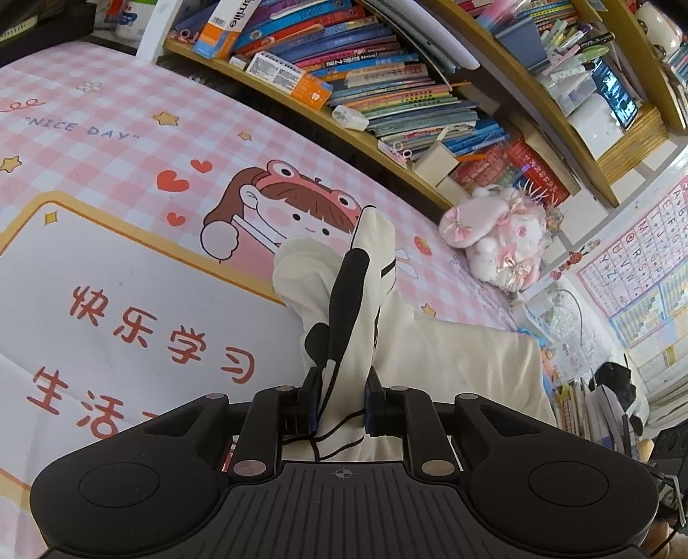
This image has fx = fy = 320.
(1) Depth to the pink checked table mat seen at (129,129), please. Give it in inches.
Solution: 9.8 inches
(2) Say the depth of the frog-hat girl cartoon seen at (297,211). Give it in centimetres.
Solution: 33.5 centimetres
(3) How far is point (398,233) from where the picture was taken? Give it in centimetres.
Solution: 44.6 centimetres
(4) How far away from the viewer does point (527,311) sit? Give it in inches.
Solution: 21.2 inches
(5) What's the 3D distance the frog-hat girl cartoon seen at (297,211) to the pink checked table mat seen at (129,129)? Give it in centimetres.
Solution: 21.4 centimetres
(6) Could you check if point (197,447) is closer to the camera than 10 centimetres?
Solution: Yep
